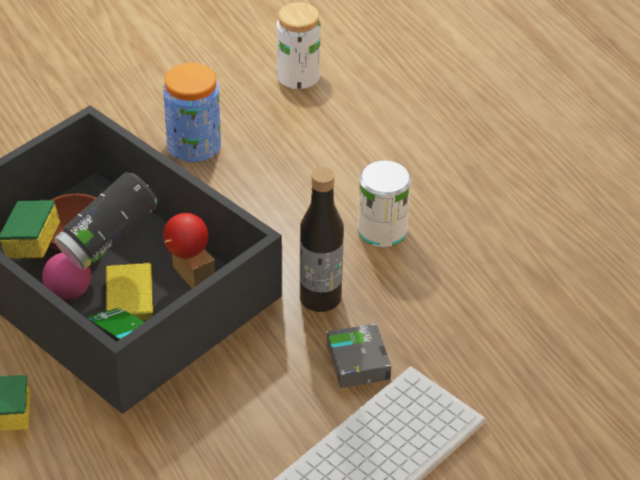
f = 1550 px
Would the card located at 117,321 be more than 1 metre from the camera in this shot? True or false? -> True.
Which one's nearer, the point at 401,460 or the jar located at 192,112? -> The point at 401,460.
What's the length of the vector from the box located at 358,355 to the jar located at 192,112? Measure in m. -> 0.49 metres.
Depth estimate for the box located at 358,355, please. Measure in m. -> 2.08 metres.
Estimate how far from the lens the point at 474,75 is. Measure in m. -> 2.57 metres.
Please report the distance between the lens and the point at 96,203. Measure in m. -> 2.12 metres.
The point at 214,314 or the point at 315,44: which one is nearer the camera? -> The point at 214,314.
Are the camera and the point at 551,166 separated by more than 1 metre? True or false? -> True.
